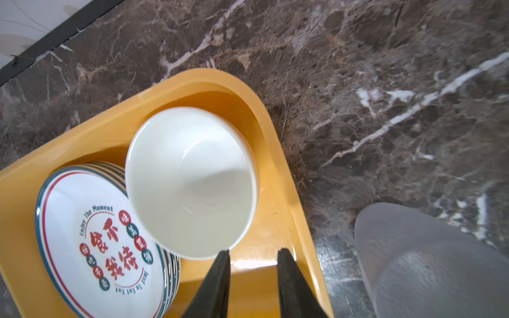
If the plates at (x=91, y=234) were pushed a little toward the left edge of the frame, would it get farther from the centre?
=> yes
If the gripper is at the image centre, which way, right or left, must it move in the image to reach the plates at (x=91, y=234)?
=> left
